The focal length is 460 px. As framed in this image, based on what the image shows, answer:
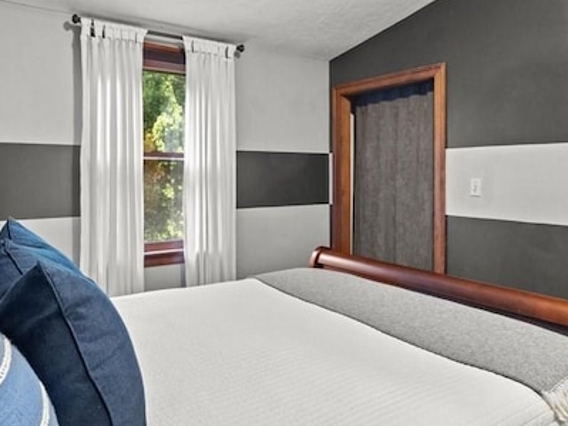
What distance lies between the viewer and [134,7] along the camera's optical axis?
9.10ft

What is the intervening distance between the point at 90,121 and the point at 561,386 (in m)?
2.69

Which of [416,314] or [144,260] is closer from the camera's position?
[416,314]

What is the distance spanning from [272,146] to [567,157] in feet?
6.74

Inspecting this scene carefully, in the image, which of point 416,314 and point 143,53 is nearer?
point 416,314

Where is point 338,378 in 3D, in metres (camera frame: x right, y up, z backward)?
(0.15, -0.45, -1.32)

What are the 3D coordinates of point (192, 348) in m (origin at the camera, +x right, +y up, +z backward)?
(-0.30, -0.44, -1.53)

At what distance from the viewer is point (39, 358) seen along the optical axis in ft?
2.93

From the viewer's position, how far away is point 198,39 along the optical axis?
10.6 feet

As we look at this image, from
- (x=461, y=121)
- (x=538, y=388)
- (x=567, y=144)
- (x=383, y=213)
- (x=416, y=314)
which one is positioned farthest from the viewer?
(x=383, y=213)

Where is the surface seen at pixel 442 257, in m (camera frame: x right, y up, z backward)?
(1.10, -0.30, -3.33)

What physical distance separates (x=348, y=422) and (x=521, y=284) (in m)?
2.23

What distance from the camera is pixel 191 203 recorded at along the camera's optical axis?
3.31 metres

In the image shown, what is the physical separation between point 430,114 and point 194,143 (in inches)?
70.0

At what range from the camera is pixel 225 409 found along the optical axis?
1.15 metres

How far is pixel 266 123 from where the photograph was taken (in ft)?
12.3

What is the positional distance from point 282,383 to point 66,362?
0.60m

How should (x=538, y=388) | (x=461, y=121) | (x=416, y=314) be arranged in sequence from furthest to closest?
(x=461, y=121), (x=416, y=314), (x=538, y=388)

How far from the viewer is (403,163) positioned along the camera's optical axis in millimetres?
3678

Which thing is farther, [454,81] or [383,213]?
[383,213]

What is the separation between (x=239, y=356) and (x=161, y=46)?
8.11 feet

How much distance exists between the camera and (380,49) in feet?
11.8

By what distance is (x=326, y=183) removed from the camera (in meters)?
4.16
